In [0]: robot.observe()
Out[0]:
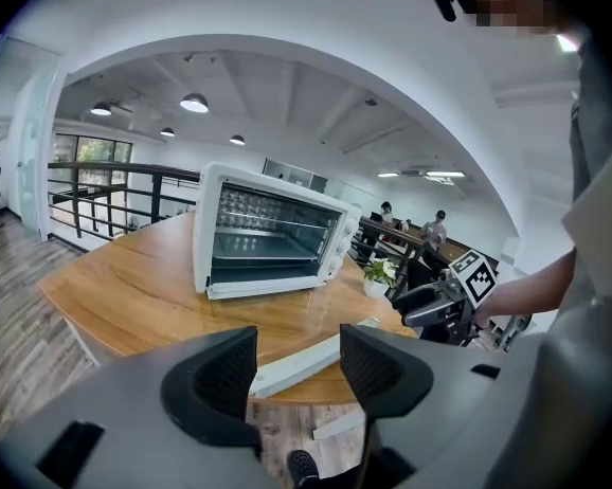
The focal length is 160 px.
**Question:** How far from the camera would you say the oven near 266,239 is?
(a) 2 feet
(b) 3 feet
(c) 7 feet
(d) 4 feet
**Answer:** a

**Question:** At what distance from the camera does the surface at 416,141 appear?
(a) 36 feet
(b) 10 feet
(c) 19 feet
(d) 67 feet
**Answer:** b

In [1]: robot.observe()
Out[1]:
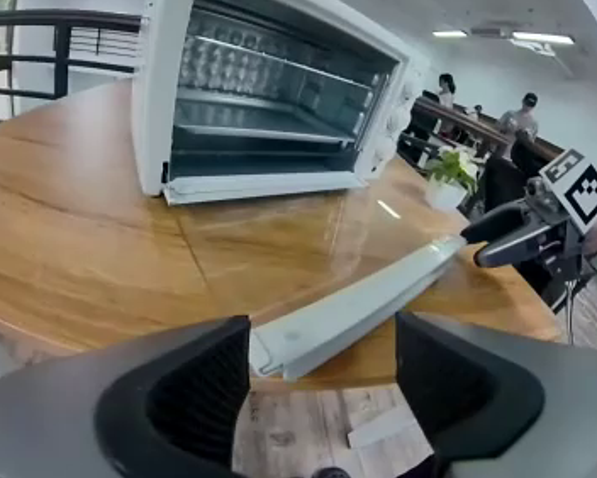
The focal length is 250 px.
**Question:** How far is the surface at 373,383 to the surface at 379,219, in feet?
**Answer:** 1 foot

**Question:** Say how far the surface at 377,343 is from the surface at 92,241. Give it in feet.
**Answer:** 1 foot

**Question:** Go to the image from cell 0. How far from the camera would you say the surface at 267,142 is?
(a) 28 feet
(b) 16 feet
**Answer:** b

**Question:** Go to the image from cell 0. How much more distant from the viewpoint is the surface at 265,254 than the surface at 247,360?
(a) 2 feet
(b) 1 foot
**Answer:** b

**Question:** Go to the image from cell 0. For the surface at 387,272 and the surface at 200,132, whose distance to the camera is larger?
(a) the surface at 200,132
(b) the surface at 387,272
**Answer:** a

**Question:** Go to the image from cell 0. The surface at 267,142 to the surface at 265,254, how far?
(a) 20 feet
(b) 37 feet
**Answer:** a

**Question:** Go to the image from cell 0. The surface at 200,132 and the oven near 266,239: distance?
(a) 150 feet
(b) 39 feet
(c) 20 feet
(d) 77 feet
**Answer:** c

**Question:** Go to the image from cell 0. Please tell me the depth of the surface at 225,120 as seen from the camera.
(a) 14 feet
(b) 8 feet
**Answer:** a

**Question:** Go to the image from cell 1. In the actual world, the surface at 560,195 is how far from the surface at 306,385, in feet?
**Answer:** 1 foot

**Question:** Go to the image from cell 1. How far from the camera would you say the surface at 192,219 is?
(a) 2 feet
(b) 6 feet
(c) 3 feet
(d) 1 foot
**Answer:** d

